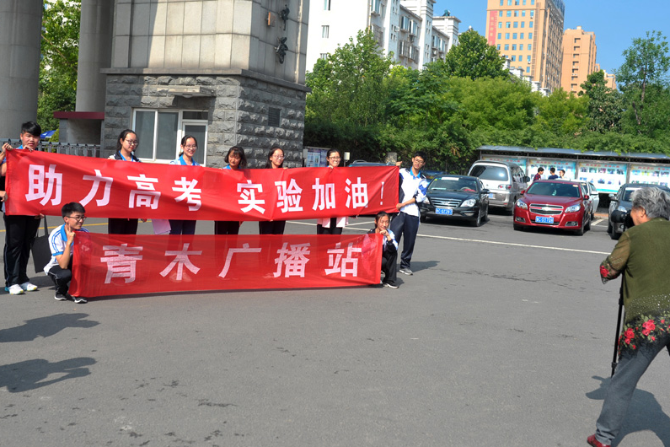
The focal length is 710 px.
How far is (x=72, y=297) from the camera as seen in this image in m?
7.72

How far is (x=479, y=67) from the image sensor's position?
77566 millimetres

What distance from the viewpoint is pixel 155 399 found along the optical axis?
4715 mm

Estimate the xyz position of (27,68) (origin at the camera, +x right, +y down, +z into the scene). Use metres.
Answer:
(-10.56, -5.31, 24.50)

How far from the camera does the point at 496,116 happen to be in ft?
194

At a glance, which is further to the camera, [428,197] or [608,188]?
[608,188]

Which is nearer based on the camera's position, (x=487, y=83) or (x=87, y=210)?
(x=87, y=210)

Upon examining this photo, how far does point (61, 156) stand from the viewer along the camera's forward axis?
8021mm

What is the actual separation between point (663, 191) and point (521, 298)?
5117mm

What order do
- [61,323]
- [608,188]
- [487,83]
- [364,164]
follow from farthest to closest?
[487,83] → [608,188] → [364,164] → [61,323]

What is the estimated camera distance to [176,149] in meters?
21.4

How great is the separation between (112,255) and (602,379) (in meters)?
5.18

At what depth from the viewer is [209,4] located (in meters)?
20.3

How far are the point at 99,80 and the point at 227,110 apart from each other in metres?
12.2

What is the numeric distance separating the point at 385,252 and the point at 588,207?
13566mm

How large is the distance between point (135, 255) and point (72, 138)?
744 inches

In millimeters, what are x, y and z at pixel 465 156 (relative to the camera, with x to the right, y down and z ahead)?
(7518, -3857, 40951)

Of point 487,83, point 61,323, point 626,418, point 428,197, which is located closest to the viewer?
point 626,418

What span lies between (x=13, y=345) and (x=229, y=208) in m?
3.41

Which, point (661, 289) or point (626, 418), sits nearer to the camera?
point (661, 289)

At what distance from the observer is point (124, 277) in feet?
26.3

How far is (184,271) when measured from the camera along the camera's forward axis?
331 inches

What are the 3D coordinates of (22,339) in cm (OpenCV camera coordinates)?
(-265, 98, 608)
